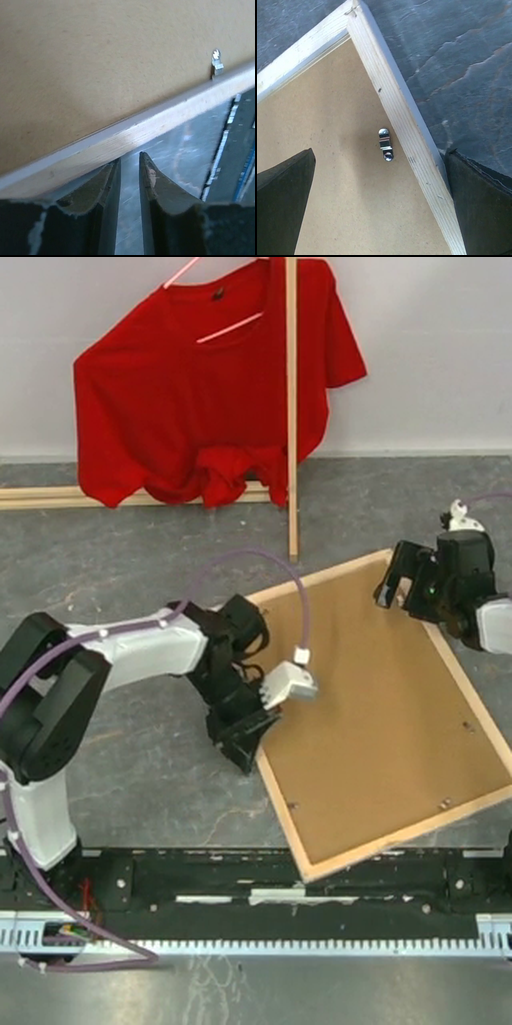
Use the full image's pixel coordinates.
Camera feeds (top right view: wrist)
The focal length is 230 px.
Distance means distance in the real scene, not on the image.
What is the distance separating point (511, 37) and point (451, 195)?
3.96 inches

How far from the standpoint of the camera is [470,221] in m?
0.11

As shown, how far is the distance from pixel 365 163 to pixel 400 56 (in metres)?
0.08

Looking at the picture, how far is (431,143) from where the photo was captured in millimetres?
149

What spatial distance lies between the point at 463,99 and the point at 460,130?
2.0cm

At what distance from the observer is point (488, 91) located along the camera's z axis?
142mm

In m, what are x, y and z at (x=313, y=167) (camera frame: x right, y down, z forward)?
(-0.045, 0.026, 0.146)

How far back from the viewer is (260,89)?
19.8 centimetres

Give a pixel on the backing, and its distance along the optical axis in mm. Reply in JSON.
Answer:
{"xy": [343, 175], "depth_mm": 181}

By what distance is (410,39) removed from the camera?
0.16 meters

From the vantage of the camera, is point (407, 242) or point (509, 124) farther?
point (407, 242)

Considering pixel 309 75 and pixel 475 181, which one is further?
pixel 309 75

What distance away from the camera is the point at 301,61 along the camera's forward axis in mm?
178

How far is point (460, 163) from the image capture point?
0.12 metres

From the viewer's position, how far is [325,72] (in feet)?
0.58

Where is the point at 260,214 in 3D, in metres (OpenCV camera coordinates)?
(-0.045, 0.032, 0.082)

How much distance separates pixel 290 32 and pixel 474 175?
0.18 meters

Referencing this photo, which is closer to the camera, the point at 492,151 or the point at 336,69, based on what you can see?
the point at 492,151
